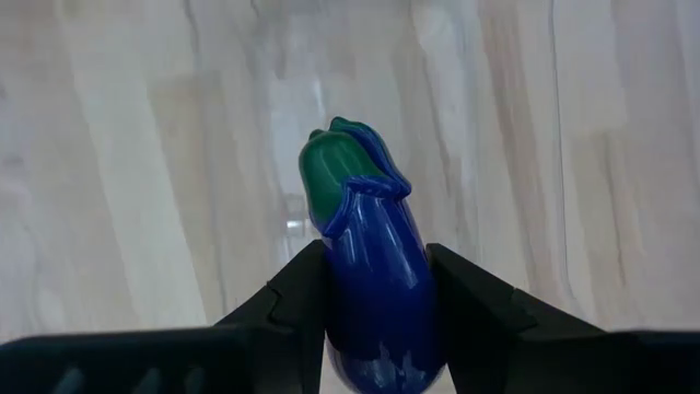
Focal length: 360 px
- Is the glossy purple eggplant at x=387, y=357 positioned less than 7 cm from the arm's fingertips?
1) No
2) Yes
- 2
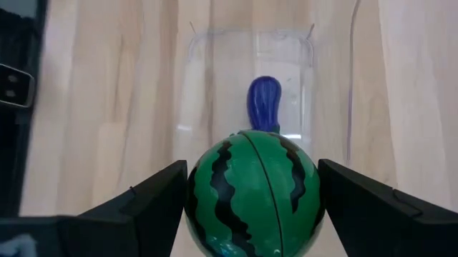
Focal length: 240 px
- Is the ball at x=255, y=208 positioned less than 2 cm from the arm's fingertips?
1) Yes
2) No
- 2
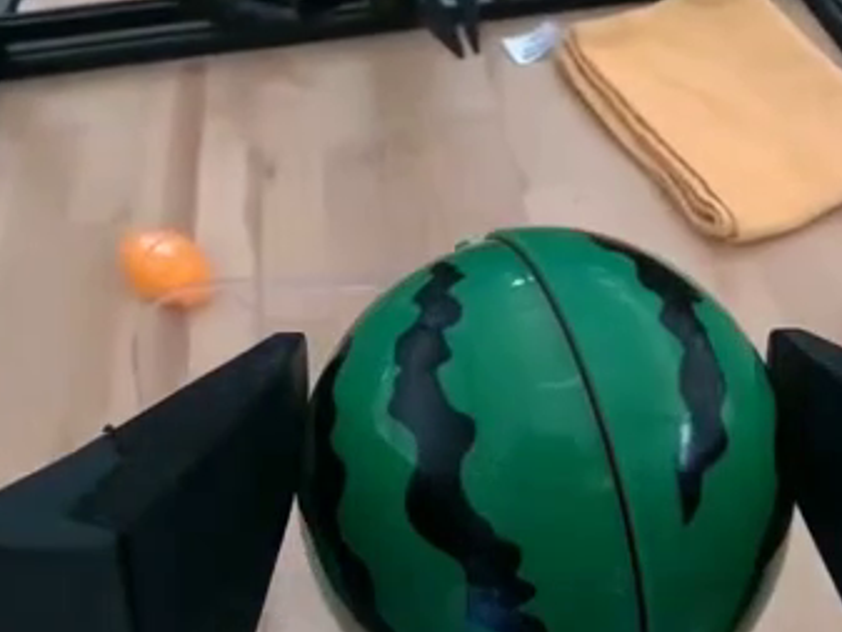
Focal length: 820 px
- Is the ball at x=545, y=508 positioned less than 7 cm from the arm's fingertips?
1) Yes
2) No
- 1
